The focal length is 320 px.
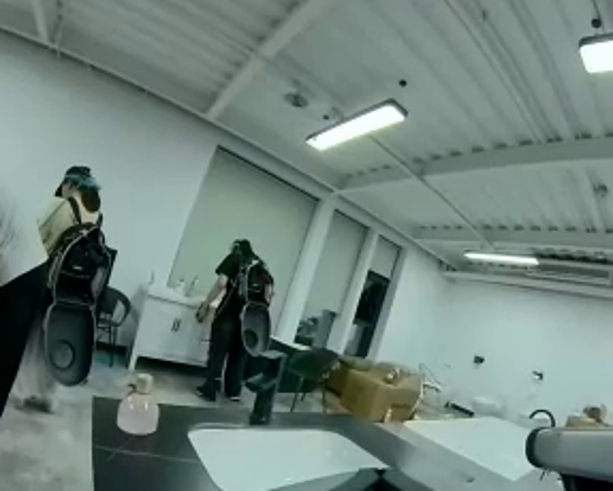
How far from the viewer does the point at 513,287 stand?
443.3 cm

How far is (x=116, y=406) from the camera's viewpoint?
589 millimetres

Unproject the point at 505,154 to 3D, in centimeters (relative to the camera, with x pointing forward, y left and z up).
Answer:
(245.7, -164.0, 85.1)

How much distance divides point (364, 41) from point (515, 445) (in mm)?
2919

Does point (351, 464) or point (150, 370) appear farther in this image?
point (150, 370)

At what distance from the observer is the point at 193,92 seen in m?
3.394

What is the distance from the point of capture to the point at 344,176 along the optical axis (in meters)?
4.285

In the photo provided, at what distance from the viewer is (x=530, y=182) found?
8.954 feet

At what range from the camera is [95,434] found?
45.7 centimetres

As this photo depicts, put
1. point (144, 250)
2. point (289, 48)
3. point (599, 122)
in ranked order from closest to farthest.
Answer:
1. point (599, 122)
2. point (289, 48)
3. point (144, 250)

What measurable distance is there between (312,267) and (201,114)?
226.3 centimetres

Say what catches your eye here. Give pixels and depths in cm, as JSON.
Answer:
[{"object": "bottle", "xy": [139, 406], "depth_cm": 52.8}]

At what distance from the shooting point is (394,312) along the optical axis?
4.643 metres

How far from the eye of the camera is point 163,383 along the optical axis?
2.749 meters

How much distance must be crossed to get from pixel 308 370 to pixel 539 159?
2.846 m

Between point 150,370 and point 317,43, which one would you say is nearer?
point 317,43

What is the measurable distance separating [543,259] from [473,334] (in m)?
1.700

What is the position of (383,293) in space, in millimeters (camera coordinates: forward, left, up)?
(4838, -1177, -724)
